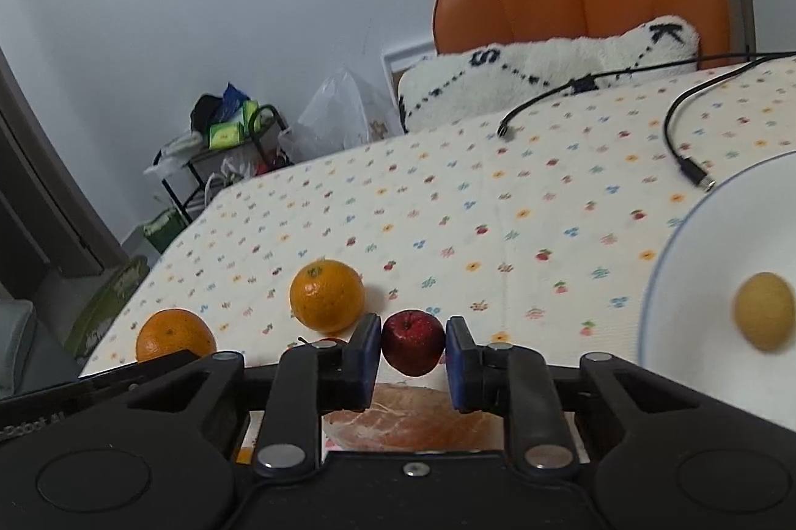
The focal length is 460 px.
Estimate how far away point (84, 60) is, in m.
1.74
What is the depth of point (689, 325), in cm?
13.1
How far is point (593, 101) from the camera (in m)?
0.33
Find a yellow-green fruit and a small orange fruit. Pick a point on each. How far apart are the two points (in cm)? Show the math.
Yellow-green fruit: at (765, 308), depth ~ 12.0 cm
Small orange fruit: at (327, 297), depth ~ 21.6 cm
Gap in the image plane ~ 16.2 cm
Depth gap = 21.6 - 12.0 = 9.6 cm
Straight-line distance = sqrt(gap in the image plane**2 + depth gap**2) = sqrt(16.2**2 + 9.6**2) = 18.8 cm
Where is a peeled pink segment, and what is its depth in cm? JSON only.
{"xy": [405, 417], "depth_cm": 15.3}
